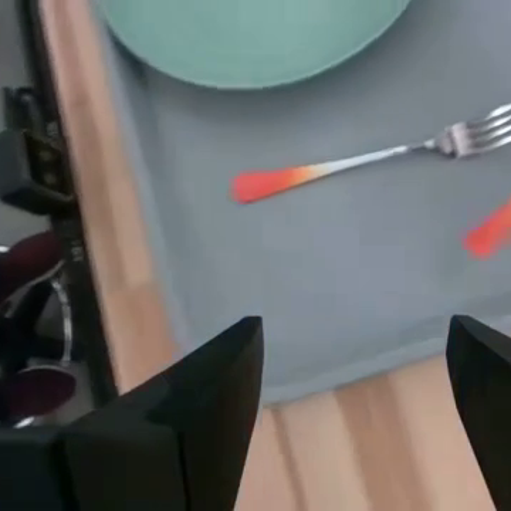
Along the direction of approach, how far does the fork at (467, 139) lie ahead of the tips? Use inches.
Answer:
8.7 in
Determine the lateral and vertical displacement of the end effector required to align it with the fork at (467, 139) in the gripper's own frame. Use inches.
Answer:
right: 3.6 in and up: 0.9 in
